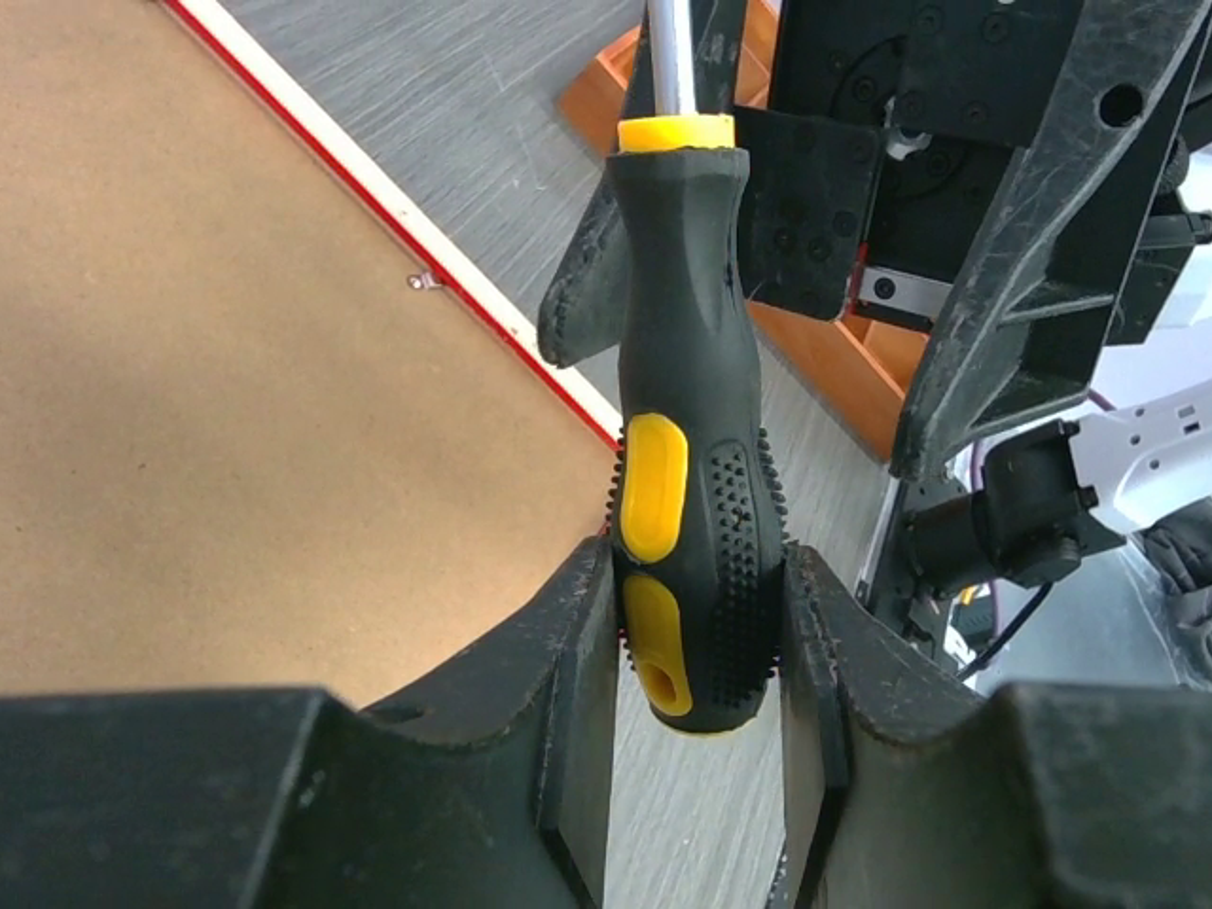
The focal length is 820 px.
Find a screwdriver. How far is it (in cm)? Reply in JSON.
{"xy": [699, 502], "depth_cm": 12.2}
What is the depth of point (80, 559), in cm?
26.4
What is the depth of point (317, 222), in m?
0.368
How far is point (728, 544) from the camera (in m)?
0.124
